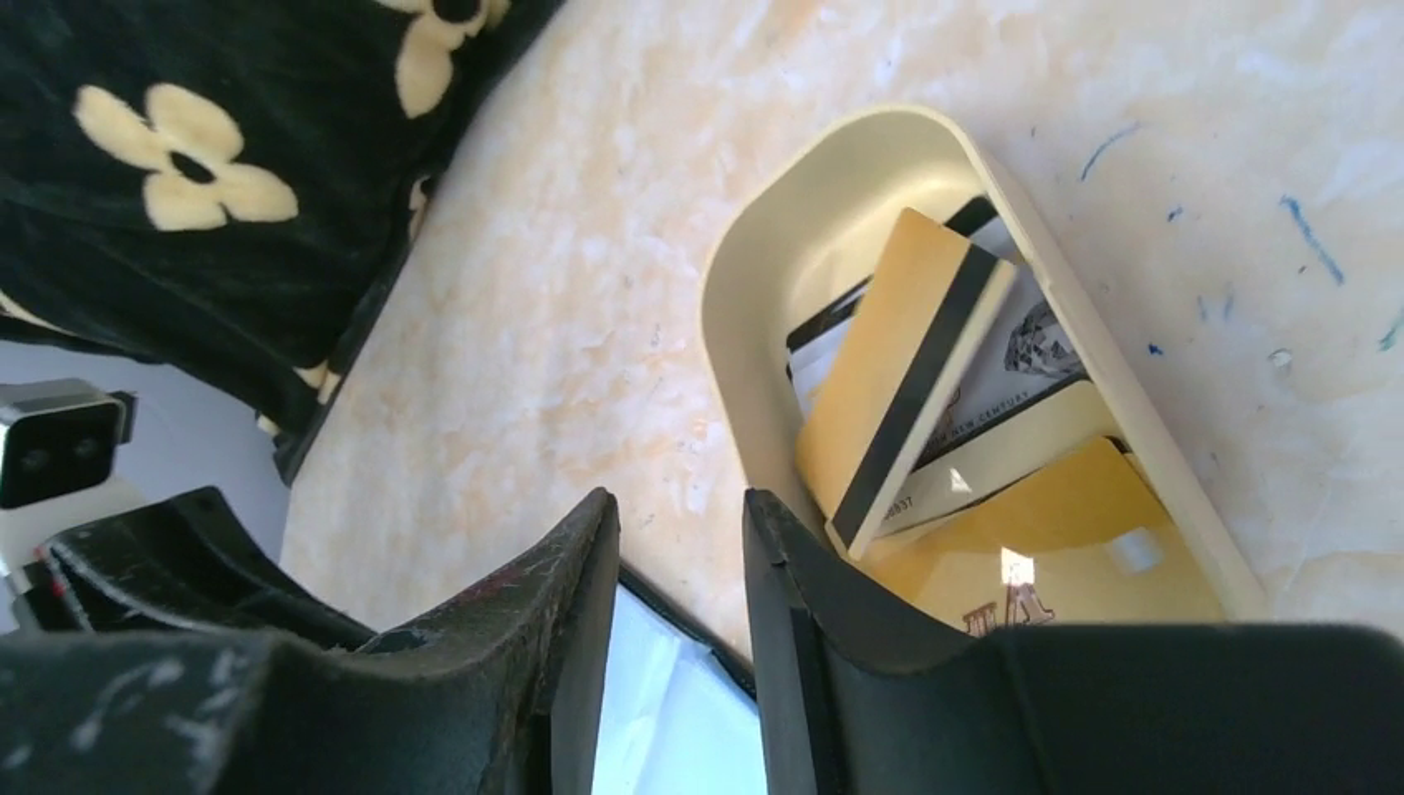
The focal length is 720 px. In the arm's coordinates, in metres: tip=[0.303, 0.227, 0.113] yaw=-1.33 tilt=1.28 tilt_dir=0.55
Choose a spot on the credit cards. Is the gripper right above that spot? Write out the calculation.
Credit cards: pixel (894, 373)
Going straight down, the gripper lands at: (862, 527)
Gap right in the picture ~ 0.017 m
Gap up in the picture ~ 0.038 m
Picture right, in the arm's axes = (cos(yaw), sin(yaw)) = (cos(-1.33), sin(-1.33)) = (0.238, -0.971)
Picture up, in the arm's axes = (-sin(yaw), cos(yaw)) = (0.971, 0.238)
Move = gap right * picture right + gap up * picture up = 0.017 * (0.238, -0.971) + 0.038 * (0.971, 0.238) = (0.041, -0.007) m
New position = tip + move = (0.303, 0.227) + (0.041, -0.007) = (0.344, 0.220) m
Distance to move = sqrt(0.041**2 + (-0.007)**2) = 0.042 m
Lined up (within 0.02 m)? 0.042 >= 0.02, so no
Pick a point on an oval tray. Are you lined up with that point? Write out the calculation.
Oval tray: pixel (745, 282)
Going straight down, the gripper lands at: (862, 527)
Gap right in the picture ~ -0.041 m
Gap up in the picture ~ 0.086 m
Picture right, in the arm's axes = (cos(yaw), sin(yaw)) = (cos(-1.33), sin(-1.33)) = (0.238, -0.971)
Picture up, in the arm's axes = (-sin(yaw), cos(yaw)) = (0.971, 0.238)
Move = gap right * picture right + gap up * picture up = -0.041 * (0.238, -0.971) + 0.086 * (0.971, 0.238) = (0.074, 0.060) m
New position = tip + move = (0.303, 0.227) + (0.074, 0.060) = (0.377, 0.287) m
Distance to move = sqrt(0.074**2 + 0.060**2) = 0.095 m
Lined up (within 0.02 m)? 0.095 >= 0.02, so no
